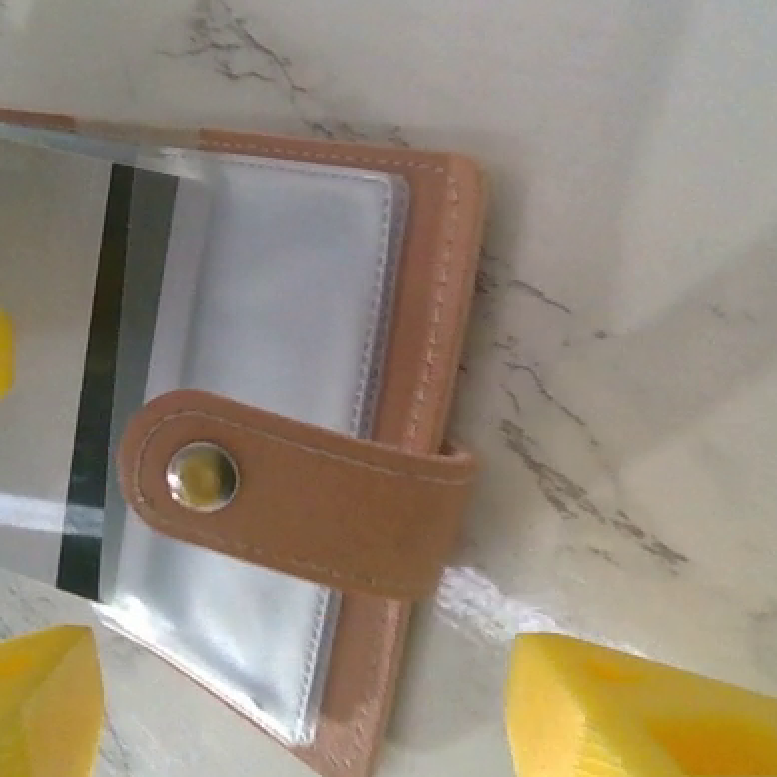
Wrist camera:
Relative to the card holder located at (430, 260), the gripper is on the left.
Direction to move the gripper sideways, toward the whitish card located at (30, 260): left.
Gripper direction (vertical, image) to get away from the card holder located at (430, 260): down.
